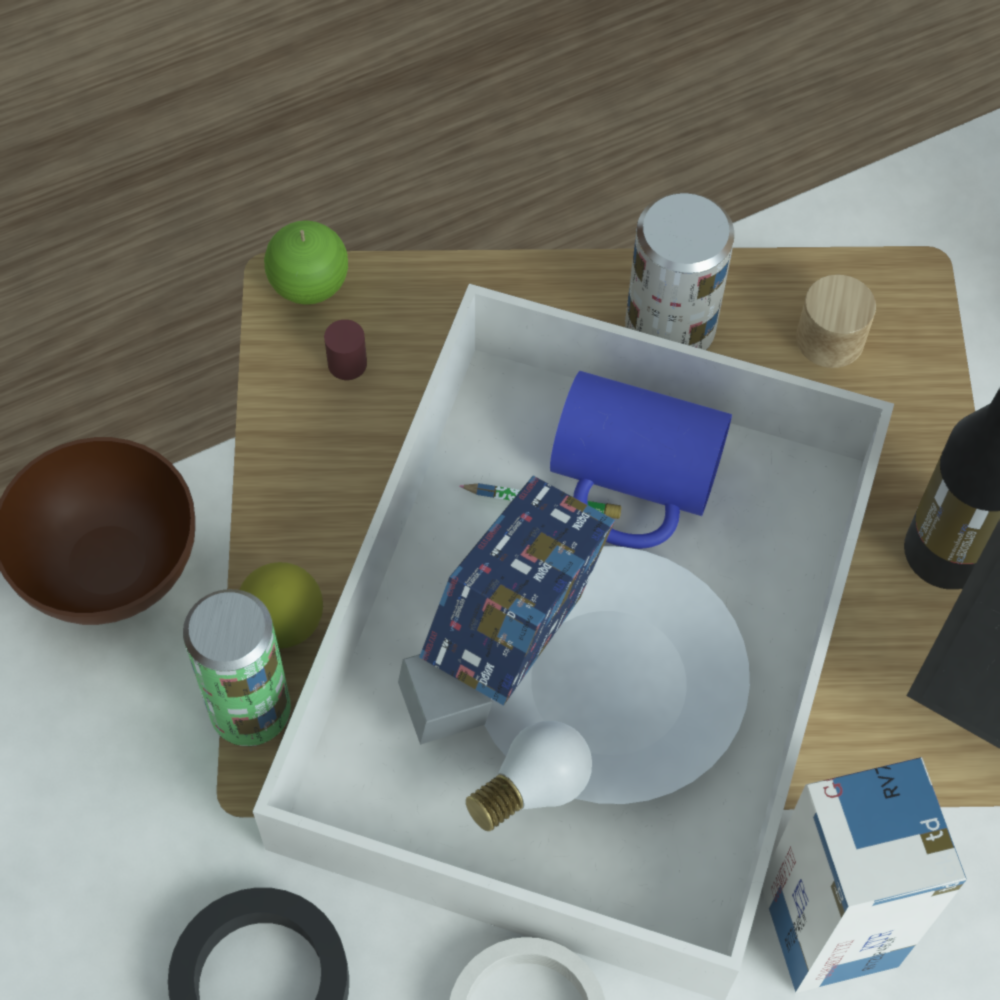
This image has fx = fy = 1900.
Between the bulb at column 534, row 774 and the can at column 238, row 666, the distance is 0.2 m.
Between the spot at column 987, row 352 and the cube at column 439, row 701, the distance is 0.5 m.
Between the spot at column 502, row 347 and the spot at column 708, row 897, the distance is 0.4 m.
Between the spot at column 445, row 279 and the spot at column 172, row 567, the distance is 0.3 m.
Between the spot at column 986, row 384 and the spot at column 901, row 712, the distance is 0.3 m.
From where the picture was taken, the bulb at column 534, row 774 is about 1.2 m away.
